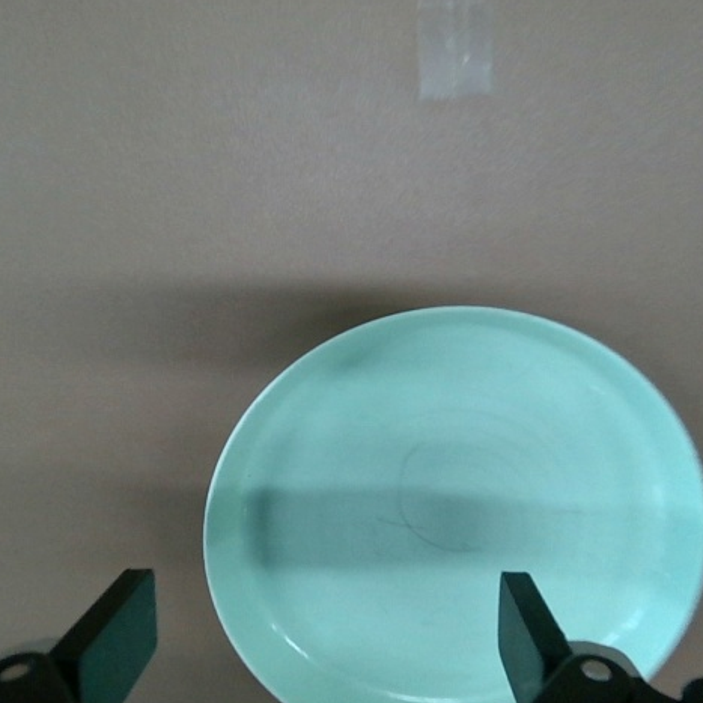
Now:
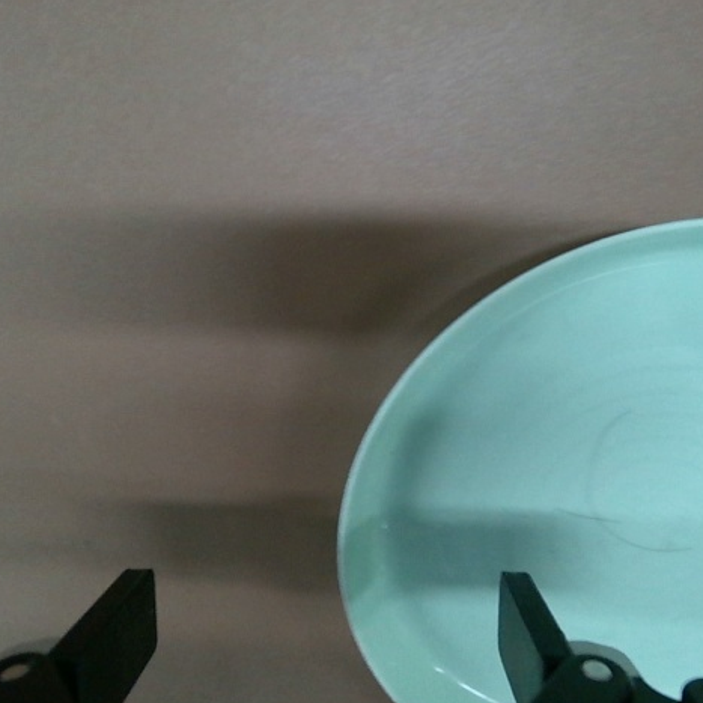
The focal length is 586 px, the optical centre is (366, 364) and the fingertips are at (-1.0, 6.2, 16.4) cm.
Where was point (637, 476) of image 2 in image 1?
[434, 492]
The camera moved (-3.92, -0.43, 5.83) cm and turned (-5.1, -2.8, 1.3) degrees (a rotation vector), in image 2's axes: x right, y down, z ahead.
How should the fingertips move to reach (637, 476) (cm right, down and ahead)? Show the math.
In image 1: (434, 492)
Lens distortion: small
Without the rotation = (434, 492) rotated by (5.1, 2.8, -1.3) degrees = (464, 437)
Parallax in x = 464 - 637 = -173 px
Pixels from centre = 464 - 366 = 98 px
Depth = (focal length * move right - pixels from centre * move ahead) / parallax = (586 * (-3.92) - 98 * 5.83) / (-173) = (-2297.12 - 571.34) / (-173) = -2868.46 / (-173) = 16.6 cm
Right of the camera = (x - centre x) * depth / focal length = (637 - 366) * 16.6 / 586 = 7.7 cm
Down from the camera = (y - centre y) * depth / focal length = (476 - 364) * 16.6 / 586 = 3.2 cm
From the fingertips = (right, down, depth) - fingertips = (7.7, 3.2, 16.6) - (-1.0, 6.2, 16.4) = (8.7, -3.0, 0.2) cm
Is that point where the fingertips would close? no
